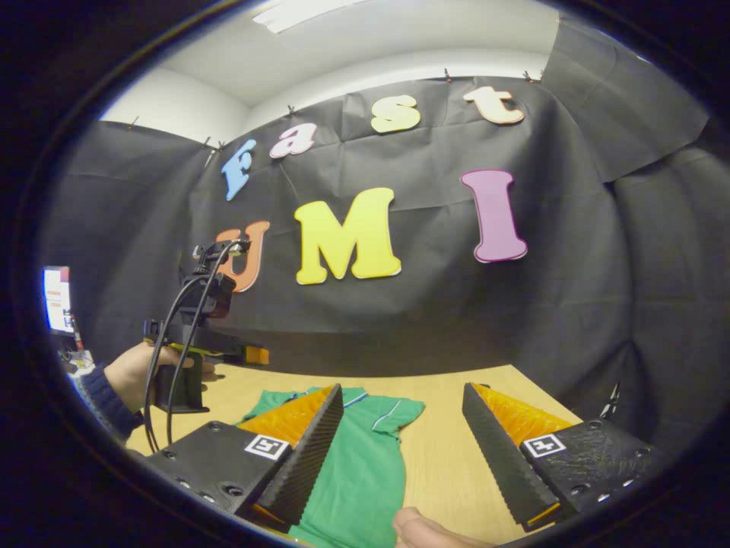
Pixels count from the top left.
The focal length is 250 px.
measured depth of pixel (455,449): 0.289 m
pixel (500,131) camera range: 0.600 m
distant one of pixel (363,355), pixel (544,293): Pixel (363,355)
